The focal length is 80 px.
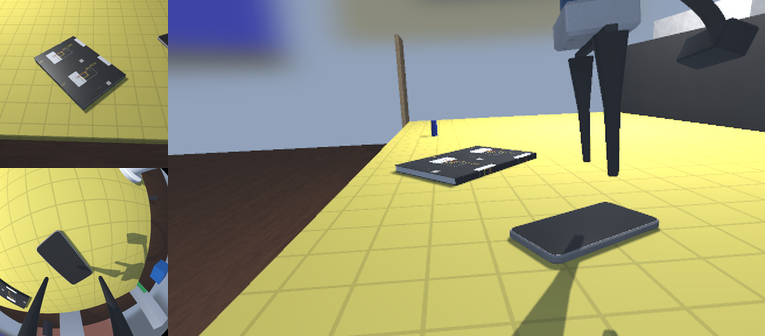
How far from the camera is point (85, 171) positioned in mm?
102

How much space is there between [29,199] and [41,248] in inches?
4.51

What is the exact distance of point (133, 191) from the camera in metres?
0.141

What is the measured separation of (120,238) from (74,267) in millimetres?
143

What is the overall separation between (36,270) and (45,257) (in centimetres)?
5.7

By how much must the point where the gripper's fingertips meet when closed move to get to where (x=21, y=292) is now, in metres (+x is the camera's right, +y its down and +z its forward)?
(-0.217, 0.113, 0.070)

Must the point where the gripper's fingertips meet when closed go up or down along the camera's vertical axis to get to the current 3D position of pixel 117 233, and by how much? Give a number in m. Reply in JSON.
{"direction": "up", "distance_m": 0.089}

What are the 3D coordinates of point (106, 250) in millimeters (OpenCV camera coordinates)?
(60, -5, 191)

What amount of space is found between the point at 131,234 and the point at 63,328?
67.33 inches

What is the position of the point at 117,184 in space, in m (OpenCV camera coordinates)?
(0.094, -0.170, 0.128)

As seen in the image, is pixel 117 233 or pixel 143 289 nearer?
pixel 117 233

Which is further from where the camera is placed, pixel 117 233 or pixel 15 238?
pixel 117 233

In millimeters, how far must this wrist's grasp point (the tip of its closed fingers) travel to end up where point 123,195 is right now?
229

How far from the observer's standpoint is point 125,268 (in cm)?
24.3

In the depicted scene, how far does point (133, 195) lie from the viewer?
0.146 m

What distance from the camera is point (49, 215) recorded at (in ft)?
0.420

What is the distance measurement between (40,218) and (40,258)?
9.3 cm

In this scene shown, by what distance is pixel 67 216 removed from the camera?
0.138m

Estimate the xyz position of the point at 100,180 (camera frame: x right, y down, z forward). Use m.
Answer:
(0.046, -0.167, 0.117)

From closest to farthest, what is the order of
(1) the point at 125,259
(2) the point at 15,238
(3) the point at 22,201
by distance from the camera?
(3) the point at 22,201, (2) the point at 15,238, (1) the point at 125,259

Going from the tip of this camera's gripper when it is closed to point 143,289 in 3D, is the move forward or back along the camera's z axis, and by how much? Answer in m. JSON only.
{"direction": "forward", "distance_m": 1.065}

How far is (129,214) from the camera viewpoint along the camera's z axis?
0.546ft

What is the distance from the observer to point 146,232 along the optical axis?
0.207 meters

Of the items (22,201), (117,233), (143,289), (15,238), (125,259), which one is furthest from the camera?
(143,289)

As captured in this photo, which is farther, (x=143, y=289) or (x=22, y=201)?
(x=143, y=289)

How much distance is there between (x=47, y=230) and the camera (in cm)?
13.9

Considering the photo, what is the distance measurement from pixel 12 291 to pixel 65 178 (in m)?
0.390
